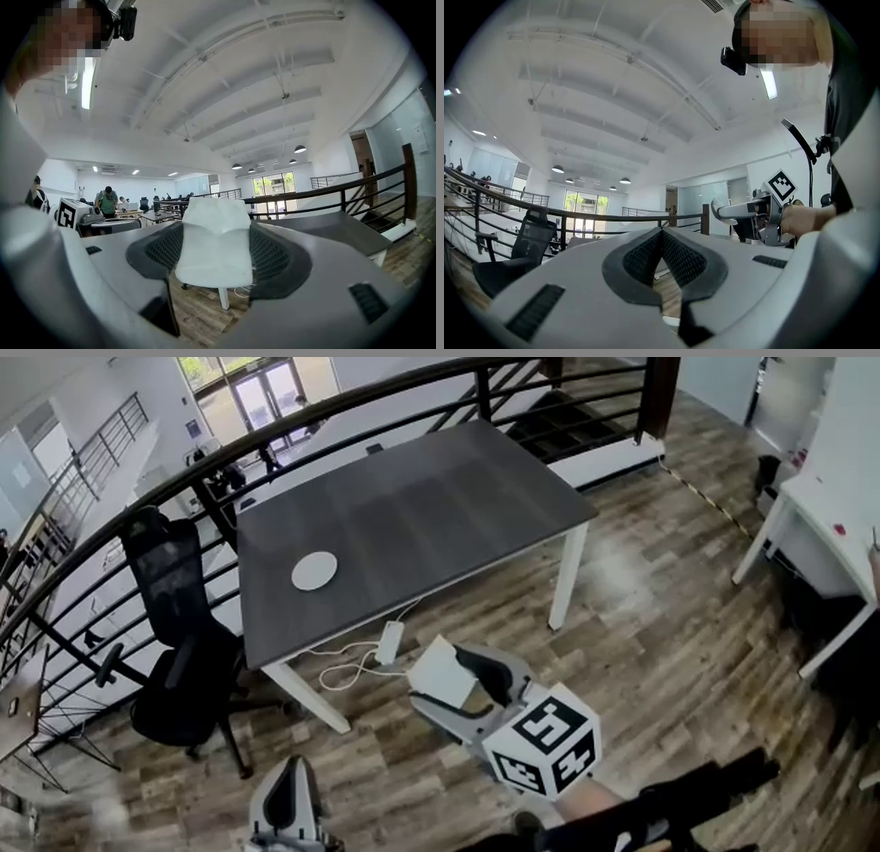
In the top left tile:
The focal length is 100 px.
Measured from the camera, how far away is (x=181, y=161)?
4484 millimetres

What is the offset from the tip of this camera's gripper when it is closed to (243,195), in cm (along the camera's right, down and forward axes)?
(205.5, 158.8, 757.7)

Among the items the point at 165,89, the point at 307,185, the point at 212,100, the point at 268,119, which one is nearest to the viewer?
the point at 165,89

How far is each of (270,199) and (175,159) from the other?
4.009m

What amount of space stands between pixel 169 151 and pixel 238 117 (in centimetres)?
313.6

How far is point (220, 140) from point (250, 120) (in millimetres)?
2017

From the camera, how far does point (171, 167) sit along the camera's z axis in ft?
13.527

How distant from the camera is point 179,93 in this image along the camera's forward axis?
2.338m

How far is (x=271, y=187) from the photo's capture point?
712.0cm

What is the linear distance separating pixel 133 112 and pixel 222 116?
3.077 meters

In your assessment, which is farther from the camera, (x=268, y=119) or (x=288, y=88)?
(x=268, y=119)

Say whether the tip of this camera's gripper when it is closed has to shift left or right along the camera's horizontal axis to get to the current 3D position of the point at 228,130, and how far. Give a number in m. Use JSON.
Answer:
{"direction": "right", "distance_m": 0.564}

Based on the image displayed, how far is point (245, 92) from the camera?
2.603 metres

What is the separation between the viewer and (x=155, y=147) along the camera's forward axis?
3539 mm

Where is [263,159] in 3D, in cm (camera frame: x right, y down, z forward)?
(346.8, -115.4, 727.2)

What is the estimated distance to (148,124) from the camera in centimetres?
319.2

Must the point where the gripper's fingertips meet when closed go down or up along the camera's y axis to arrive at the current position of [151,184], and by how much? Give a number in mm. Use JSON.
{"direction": "down", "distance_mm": 665}

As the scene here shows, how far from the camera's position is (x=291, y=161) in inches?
243.41

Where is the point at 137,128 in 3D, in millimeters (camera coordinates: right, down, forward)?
(-2742, -1605, 2899)

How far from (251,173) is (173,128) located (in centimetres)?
603.2

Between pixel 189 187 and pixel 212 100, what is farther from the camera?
pixel 189 187

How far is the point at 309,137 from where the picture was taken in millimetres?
4554

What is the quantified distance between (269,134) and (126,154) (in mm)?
6353

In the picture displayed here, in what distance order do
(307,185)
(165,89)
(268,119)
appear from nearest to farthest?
(165,89) < (268,119) < (307,185)

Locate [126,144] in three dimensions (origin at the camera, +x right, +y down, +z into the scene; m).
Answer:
(-2.931, -0.995, 2.670)

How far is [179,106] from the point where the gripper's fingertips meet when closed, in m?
3.672
